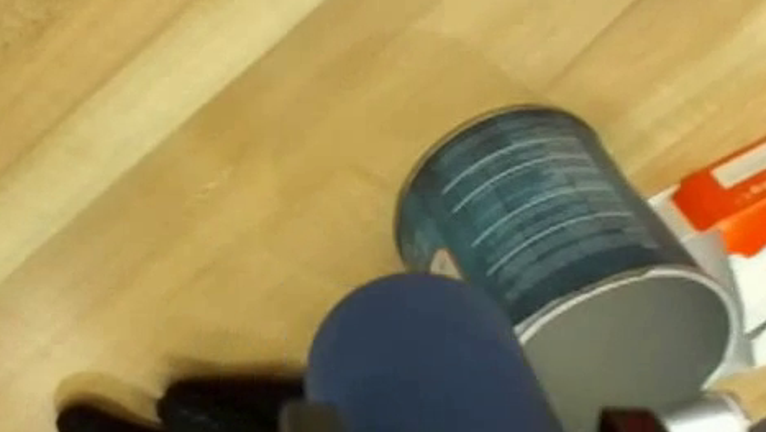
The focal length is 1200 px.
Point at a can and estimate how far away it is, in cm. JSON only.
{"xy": [527, 219], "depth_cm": 34.2}
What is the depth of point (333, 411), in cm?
16.0
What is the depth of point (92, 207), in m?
0.370
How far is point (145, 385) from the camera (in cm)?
42.7
